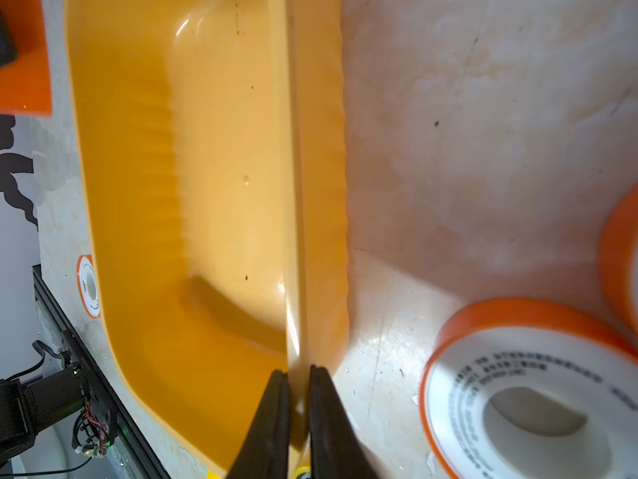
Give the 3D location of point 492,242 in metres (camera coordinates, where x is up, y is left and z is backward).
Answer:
(-0.001, -0.067, -0.110)

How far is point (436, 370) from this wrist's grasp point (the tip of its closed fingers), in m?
0.05

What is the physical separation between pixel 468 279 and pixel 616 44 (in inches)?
3.19

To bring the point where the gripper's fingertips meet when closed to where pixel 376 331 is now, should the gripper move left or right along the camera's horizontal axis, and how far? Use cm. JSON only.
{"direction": "right", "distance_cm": 3.6}

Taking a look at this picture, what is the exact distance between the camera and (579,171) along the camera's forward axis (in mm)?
95

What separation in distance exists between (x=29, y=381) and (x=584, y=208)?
1.971ft

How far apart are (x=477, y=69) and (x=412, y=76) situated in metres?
0.02

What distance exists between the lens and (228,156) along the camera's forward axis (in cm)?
16.9

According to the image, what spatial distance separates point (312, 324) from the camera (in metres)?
0.10

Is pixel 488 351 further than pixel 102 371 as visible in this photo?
No

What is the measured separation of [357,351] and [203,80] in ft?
0.61

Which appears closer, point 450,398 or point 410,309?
point 450,398

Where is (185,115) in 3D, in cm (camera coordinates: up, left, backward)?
(8.3, 9.7, -18.4)

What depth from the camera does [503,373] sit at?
9.4cm

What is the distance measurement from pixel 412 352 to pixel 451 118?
0.10 metres

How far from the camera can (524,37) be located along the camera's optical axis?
96mm

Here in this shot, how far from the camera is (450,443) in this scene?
0.350 ft

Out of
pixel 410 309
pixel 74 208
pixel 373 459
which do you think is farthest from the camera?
pixel 74 208

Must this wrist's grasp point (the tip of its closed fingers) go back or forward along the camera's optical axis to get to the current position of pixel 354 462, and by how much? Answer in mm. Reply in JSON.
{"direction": "back", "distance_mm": 36}

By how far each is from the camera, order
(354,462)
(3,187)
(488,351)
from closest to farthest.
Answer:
(354,462), (488,351), (3,187)

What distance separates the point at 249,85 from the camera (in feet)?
0.50

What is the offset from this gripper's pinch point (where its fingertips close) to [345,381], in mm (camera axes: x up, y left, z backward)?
(-27, -21, -61)

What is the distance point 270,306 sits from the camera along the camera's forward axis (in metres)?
0.17

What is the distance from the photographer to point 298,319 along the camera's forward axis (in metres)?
0.08

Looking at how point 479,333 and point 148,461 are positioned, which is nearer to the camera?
point 479,333

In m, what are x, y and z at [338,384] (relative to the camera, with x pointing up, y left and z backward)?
(-0.078, -0.011, -0.160)

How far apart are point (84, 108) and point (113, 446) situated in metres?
0.47
